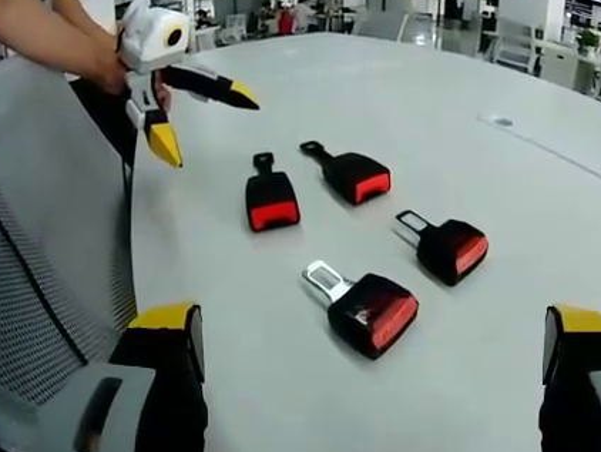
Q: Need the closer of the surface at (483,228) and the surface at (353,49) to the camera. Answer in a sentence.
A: For the surface at (483,228) versus the surface at (353,49), closer to the camera is the surface at (483,228).
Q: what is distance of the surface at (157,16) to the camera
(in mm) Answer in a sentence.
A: In this image, the depth of the surface at (157,16) is roughly 249 mm.
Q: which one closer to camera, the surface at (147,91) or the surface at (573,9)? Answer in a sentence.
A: Of the two, the surface at (147,91) and the surface at (573,9), the one nearest the camera is the surface at (147,91).
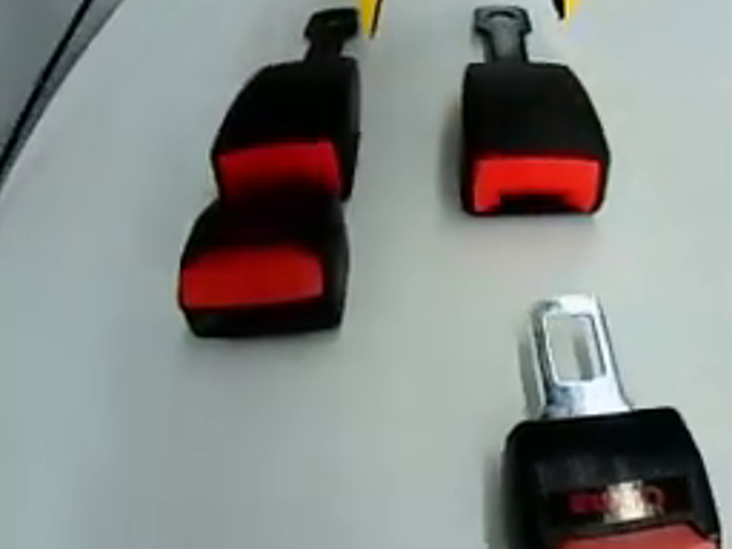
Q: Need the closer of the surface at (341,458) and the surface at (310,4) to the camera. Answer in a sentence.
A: For the surface at (341,458) versus the surface at (310,4), closer to the camera is the surface at (341,458).
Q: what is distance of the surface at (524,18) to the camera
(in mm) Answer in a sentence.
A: In this image, the depth of the surface at (524,18) is roughly 294 mm.
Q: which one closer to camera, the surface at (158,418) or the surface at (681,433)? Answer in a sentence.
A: Of the two, the surface at (158,418) and the surface at (681,433), the one nearest the camera is the surface at (681,433).
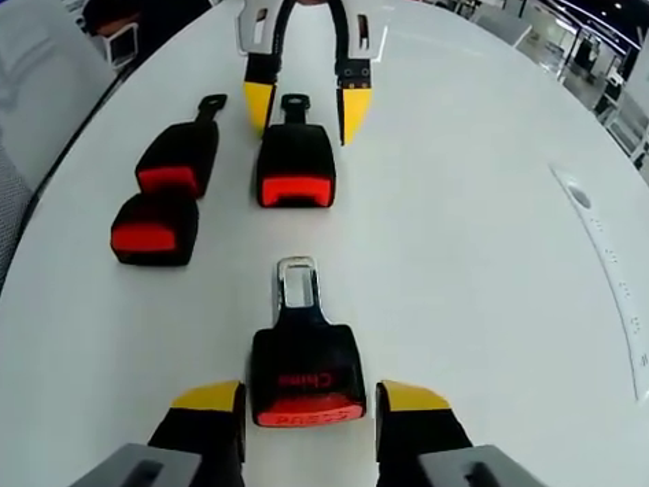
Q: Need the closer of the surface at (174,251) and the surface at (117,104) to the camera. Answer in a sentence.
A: For the surface at (174,251) versus the surface at (117,104), closer to the camera is the surface at (174,251).
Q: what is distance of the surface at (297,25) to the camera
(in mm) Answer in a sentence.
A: In this image, the depth of the surface at (297,25) is roughly 478 mm.
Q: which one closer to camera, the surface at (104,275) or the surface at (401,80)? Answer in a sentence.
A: Of the two, the surface at (104,275) and the surface at (401,80), the one nearest the camera is the surface at (104,275).
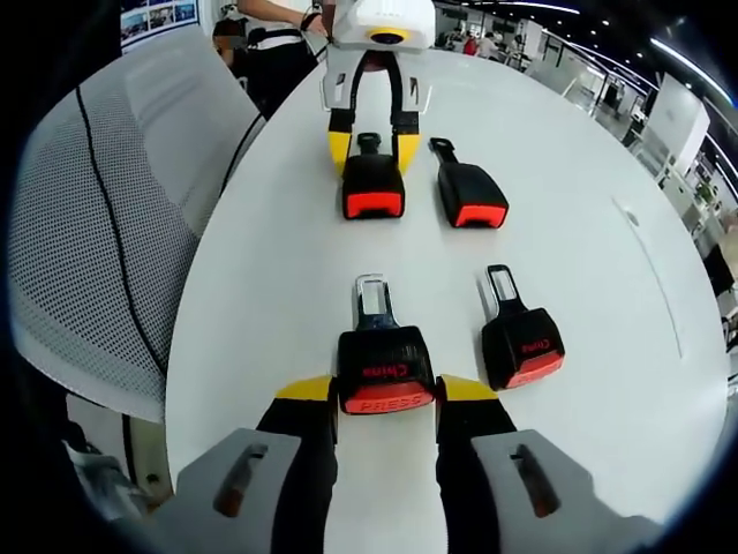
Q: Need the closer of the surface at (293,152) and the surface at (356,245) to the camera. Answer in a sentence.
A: For the surface at (293,152) versus the surface at (356,245), closer to the camera is the surface at (356,245).
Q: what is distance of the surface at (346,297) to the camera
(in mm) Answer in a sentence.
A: In this image, the depth of the surface at (346,297) is roughly 169 mm.
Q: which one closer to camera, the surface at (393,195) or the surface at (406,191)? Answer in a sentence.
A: Of the two, the surface at (393,195) and the surface at (406,191), the one nearest the camera is the surface at (393,195).
